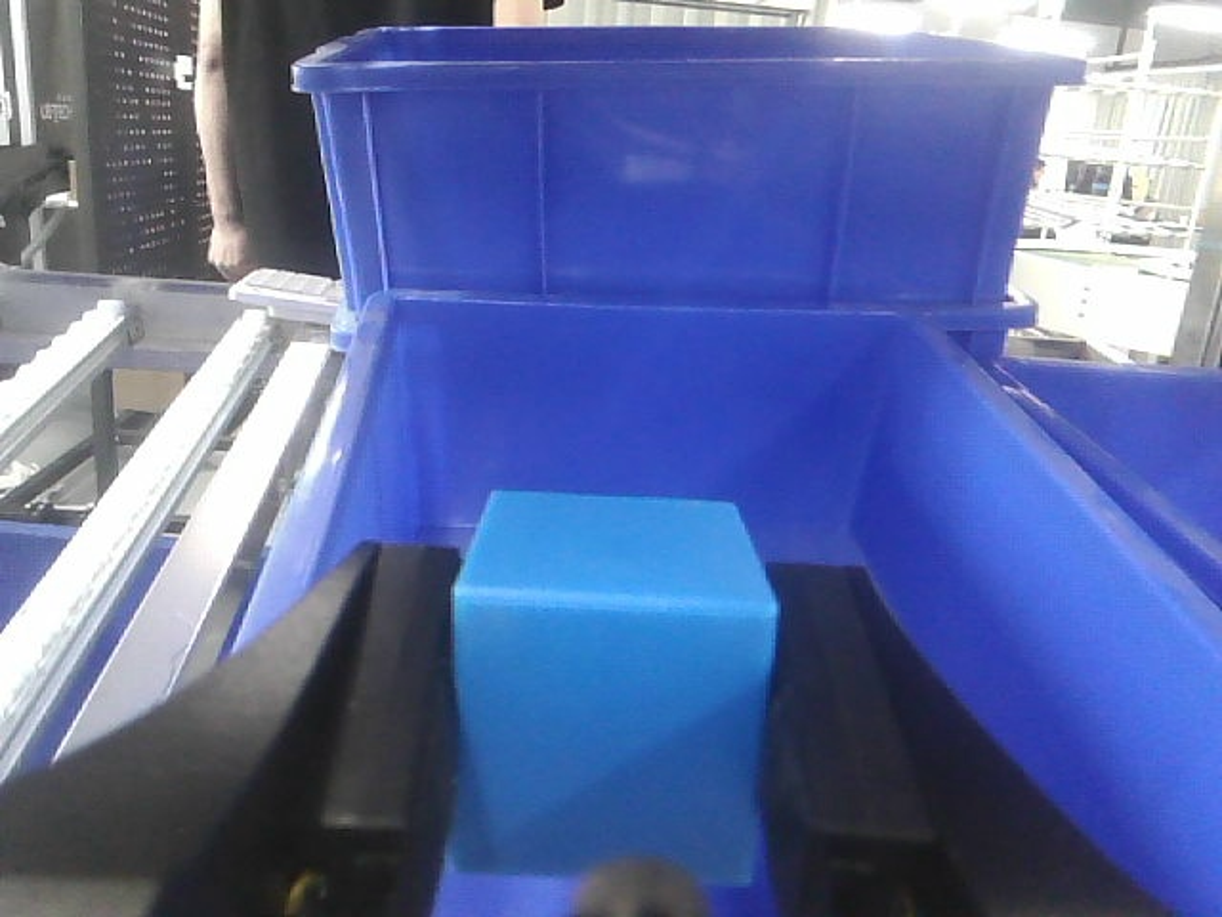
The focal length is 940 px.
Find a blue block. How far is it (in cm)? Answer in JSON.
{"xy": [615, 677], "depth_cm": 10.6}
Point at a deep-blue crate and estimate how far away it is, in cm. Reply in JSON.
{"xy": [955, 575], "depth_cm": 52.1}
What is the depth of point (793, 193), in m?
0.594
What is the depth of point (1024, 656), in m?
0.451
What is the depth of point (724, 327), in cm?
59.7
